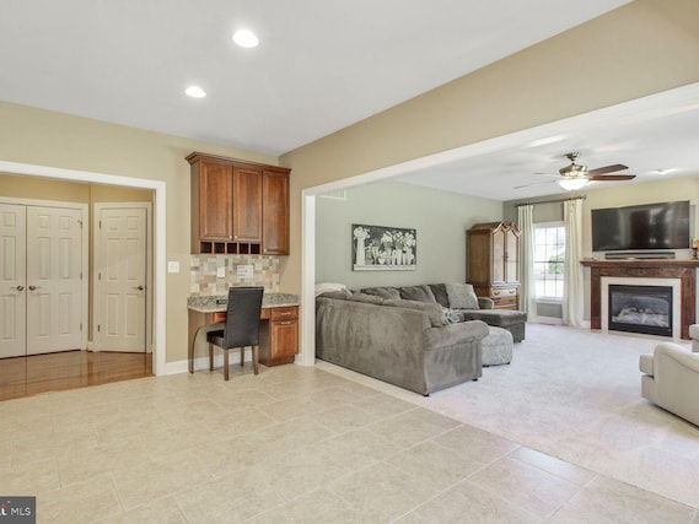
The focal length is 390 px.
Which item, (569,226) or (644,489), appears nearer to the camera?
(644,489)

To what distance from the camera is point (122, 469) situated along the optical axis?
245 centimetres

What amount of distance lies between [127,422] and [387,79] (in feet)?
11.5

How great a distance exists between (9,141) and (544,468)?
16.9ft

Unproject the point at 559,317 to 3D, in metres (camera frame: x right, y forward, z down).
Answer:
(4.42, 8.32, 1.17)

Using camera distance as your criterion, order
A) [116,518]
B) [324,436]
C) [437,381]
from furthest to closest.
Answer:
[437,381] > [324,436] > [116,518]

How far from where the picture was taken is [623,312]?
24.4 ft

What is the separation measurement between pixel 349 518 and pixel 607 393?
324 cm

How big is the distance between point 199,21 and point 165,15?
0.64 ft

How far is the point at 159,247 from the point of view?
444 cm

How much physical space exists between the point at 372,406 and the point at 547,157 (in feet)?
13.8

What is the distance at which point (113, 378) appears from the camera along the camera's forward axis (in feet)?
14.3

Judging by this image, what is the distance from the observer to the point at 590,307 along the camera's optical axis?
25.7 feet

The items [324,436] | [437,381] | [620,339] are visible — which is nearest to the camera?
[324,436]

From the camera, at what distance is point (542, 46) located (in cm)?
263

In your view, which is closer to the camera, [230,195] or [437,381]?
[437,381]

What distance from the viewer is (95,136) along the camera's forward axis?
4025 mm

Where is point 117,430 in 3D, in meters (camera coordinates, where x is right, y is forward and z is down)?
(-1.80, 3.01, 1.30)

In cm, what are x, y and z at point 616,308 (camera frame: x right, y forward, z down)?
(506, 752, 89)

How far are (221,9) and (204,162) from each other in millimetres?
2407

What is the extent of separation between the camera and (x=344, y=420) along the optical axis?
10.7ft

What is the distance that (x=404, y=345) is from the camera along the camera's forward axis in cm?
403

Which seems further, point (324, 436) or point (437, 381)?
point (437, 381)
